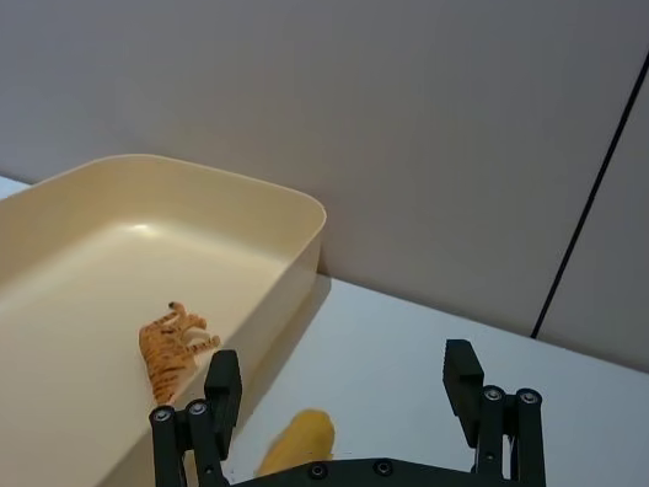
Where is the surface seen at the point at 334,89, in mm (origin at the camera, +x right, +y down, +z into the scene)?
(9, -125, 394)

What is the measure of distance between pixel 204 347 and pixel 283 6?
0.266 metres

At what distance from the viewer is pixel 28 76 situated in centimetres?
52.1

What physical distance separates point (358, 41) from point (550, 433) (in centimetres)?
32.4

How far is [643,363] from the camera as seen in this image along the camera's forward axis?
0.397 metres

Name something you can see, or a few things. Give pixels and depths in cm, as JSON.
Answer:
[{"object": "yellow toy", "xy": [296, 439], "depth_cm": 27.3}]

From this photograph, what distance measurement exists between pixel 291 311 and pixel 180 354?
0.101 meters

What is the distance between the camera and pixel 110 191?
485mm

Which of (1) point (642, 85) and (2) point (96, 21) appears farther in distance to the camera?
(2) point (96, 21)

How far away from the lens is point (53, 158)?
570 mm

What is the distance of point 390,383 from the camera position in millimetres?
374

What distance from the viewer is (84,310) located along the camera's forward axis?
1.355 ft

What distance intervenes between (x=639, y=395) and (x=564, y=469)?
108 millimetres

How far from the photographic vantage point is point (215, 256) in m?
0.490

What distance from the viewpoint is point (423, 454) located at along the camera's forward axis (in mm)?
326

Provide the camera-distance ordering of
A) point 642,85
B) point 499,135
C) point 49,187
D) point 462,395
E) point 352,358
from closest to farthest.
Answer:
point 462,395, point 642,85, point 499,135, point 352,358, point 49,187

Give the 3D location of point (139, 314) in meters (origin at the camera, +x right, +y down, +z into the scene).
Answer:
(-0.160, 0.061, 0.418)

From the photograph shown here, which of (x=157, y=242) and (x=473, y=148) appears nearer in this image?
(x=473, y=148)
